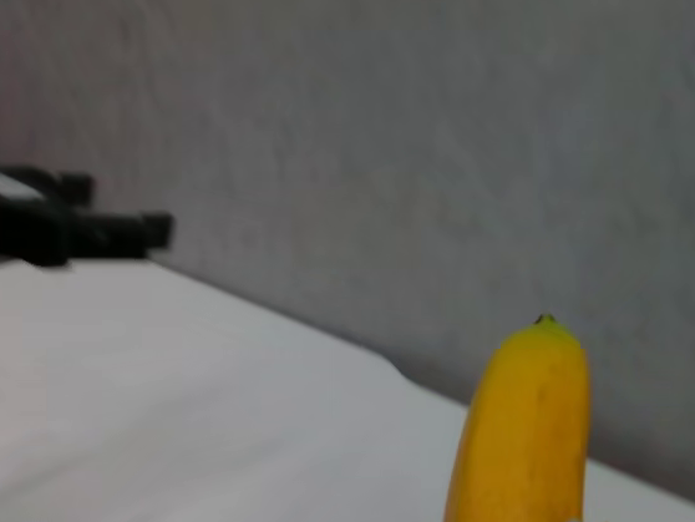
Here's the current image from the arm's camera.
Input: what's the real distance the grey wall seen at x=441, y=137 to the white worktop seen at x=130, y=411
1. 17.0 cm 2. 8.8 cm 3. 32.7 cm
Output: 3. 32.7 cm
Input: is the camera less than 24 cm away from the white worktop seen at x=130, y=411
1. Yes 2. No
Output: 2. No
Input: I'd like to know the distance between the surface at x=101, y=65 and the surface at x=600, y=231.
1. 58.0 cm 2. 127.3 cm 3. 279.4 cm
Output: 1. 58.0 cm
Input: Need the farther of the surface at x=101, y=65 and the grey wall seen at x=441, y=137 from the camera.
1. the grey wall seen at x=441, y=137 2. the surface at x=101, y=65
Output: 2. the surface at x=101, y=65
